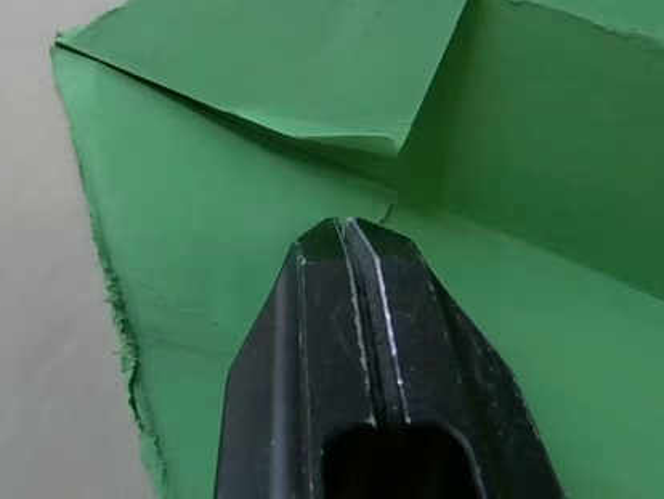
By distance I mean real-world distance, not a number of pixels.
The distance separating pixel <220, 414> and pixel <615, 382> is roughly 57 mm.
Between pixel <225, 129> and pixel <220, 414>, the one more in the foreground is pixel <220, 414>.
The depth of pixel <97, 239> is 97 mm.
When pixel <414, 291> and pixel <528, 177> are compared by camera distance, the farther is pixel <528, 177>.
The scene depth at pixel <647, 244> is 104 mm.
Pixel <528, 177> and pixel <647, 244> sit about 22 mm from each other.
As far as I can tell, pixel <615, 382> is 96 mm from the camera.
